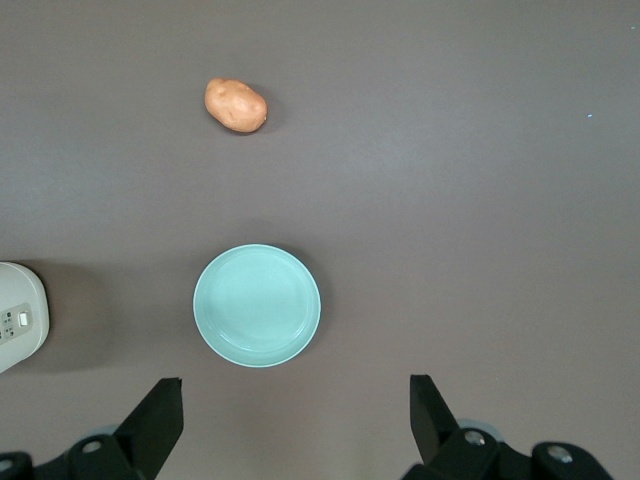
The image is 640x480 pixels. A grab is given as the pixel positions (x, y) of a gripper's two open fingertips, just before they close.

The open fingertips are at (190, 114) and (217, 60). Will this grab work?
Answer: No

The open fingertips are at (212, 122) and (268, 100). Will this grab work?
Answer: Yes

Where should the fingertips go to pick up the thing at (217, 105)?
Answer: [[222, 132], [251, 81]]

